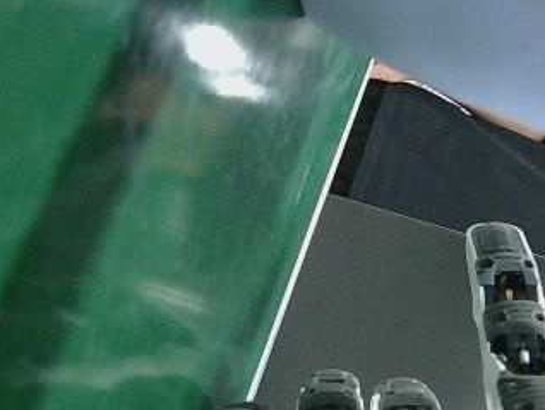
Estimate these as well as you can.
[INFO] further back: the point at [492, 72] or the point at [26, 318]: the point at [492, 72]
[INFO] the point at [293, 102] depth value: 20.2 cm
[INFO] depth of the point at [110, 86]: 9.6 cm
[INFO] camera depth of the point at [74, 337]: 11.1 cm
